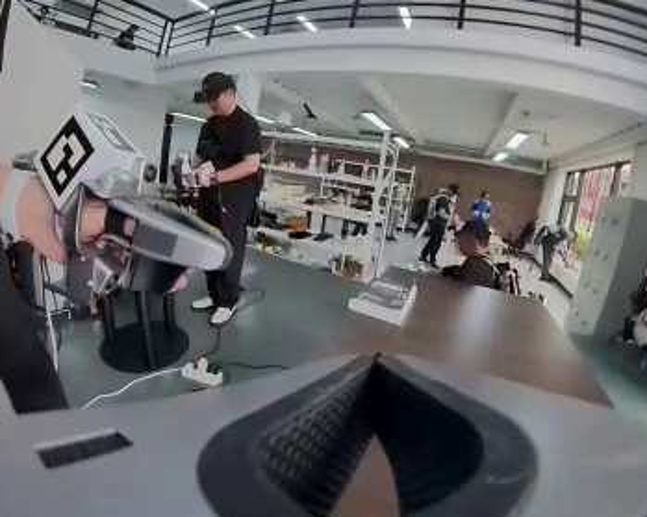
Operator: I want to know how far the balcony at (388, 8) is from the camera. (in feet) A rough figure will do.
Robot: 8 ft
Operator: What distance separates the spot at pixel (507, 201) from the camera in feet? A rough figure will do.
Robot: 16 ft
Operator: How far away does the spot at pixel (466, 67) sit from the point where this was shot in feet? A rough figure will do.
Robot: 7 ft
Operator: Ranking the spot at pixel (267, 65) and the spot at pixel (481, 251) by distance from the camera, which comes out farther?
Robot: the spot at pixel (267, 65)
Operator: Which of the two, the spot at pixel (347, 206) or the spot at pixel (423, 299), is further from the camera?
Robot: the spot at pixel (347, 206)
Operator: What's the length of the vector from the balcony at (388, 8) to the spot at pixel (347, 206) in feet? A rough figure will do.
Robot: 9 ft
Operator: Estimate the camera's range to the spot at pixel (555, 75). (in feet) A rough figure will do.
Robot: 6 ft
